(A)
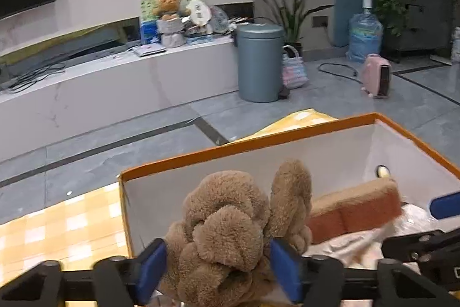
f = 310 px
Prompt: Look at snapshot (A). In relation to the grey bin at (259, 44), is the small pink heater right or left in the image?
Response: right

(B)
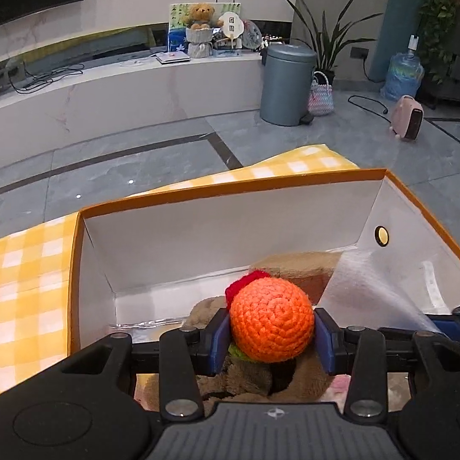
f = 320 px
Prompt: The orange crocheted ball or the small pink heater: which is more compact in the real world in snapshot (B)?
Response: orange crocheted ball

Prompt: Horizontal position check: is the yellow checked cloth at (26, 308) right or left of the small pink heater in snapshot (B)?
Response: left

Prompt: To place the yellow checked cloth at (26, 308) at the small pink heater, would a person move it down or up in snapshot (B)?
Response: up

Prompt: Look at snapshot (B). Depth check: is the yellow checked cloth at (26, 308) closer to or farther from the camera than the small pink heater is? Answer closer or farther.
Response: closer

